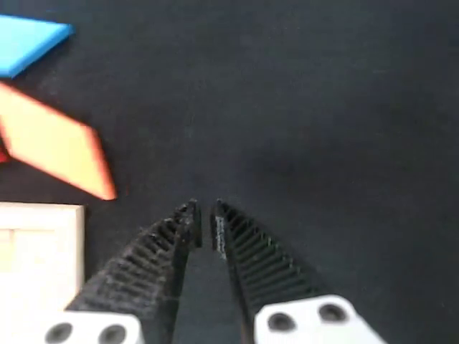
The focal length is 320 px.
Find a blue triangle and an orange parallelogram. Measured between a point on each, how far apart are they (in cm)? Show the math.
Blue triangle: pixel (26, 39), depth ≈ 14.6 cm
Orange parallelogram: pixel (40, 136), depth ≈ 15.1 cm
Gap in the image plane ≈ 4.3 cm
Depth gap = 15.1 - 14.6 = 0.5 cm
Straight-line distance = sqrt(gap in the image plane^2 + depth gap^2) = sqrt(4.3^2 + 0.5^2) = 4.3 cm
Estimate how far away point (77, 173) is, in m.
0.153
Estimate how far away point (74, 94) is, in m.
0.156
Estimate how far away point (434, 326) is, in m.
0.175
